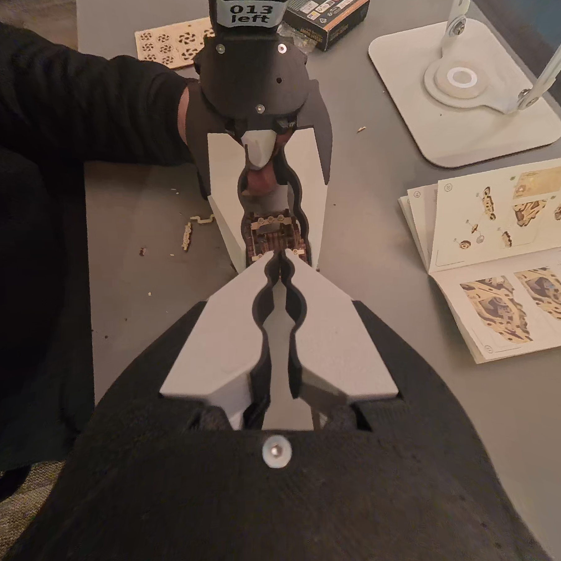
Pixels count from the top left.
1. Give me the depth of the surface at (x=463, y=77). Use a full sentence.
The surface at (x=463, y=77) lies at roughly 30.6 centimetres from the camera.
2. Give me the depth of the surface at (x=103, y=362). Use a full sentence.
The surface at (x=103, y=362) lies at roughly 23.4 centimetres from the camera.
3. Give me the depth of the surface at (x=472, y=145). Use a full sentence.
The surface at (x=472, y=145) lies at roughly 28.5 centimetres from the camera.
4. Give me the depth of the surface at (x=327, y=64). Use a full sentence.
The surface at (x=327, y=64) lies at roughly 33.6 centimetres from the camera.
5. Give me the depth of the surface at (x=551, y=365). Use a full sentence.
The surface at (x=551, y=365) lies at roughly 21.9 centimetres from the camera.
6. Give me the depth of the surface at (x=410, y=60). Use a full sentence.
The surface at (x=410, y=60) lies at roughly 32.7 centimetres from the camera.
